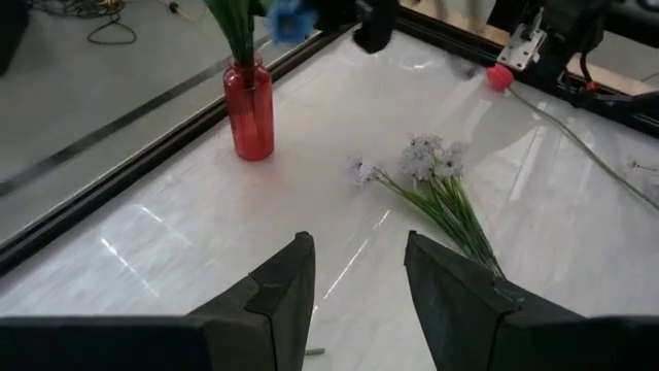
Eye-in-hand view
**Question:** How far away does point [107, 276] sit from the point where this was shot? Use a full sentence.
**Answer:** Seen from the camera, point [107, 276] lies at a depth of 0.332 meters.

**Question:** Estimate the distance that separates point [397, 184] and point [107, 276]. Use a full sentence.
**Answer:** Point [397, 184] and point [107, 276] sit about 0.344 meters from each other.

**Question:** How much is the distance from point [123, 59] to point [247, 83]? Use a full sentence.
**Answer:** Point [123, 59] and point [247, 83] are 1.952 meters apart.

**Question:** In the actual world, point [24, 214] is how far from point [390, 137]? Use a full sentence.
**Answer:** The distance of point [24, 214] from point [390, 137] is about 1.455 meters.

